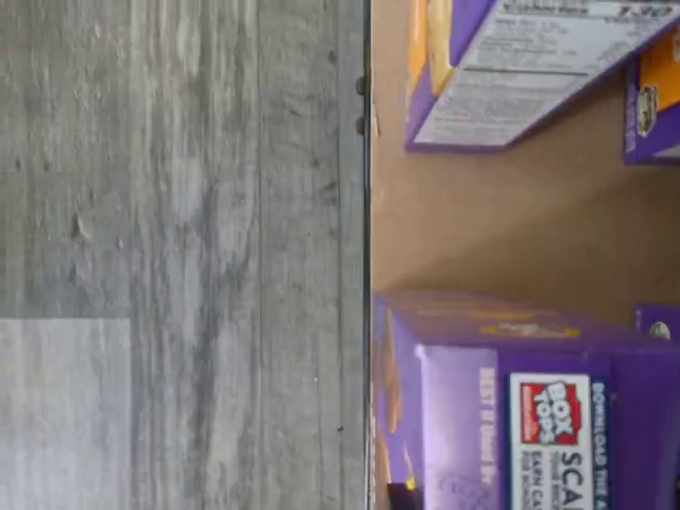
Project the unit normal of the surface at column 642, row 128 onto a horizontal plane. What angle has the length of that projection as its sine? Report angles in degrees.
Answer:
87
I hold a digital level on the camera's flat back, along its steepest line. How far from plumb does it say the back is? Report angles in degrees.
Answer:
88
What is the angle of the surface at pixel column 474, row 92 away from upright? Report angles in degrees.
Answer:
0
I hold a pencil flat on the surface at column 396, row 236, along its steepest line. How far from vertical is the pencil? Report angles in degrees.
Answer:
90
